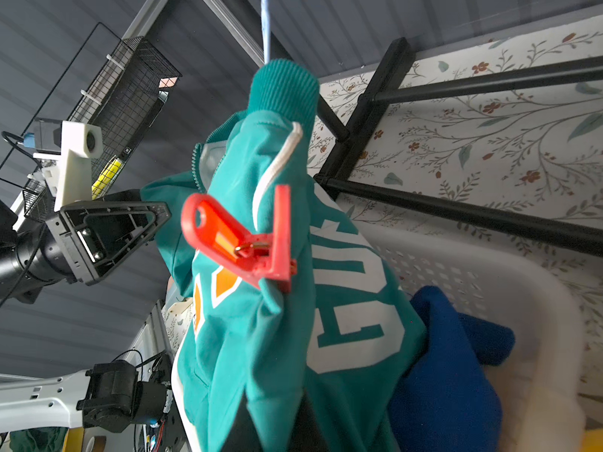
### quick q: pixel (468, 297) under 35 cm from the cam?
yes

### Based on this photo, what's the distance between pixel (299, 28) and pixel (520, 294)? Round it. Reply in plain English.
Measured in 3D, the distance from pixel (299, 28) to pixel (520, 294) is 65 cm.

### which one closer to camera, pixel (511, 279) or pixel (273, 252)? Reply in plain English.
Of the two, pixel (511, 279) and pixel (273, 252), the one nearest the camera is pixel (273, 252).

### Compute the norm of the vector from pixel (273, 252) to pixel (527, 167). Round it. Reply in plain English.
The real-world distance between pixel (273, 252) and pixel (527, 167) is approximately 32 cm.

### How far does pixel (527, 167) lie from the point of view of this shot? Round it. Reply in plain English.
Pixel (527, 167) is at a depth of 28 cm.

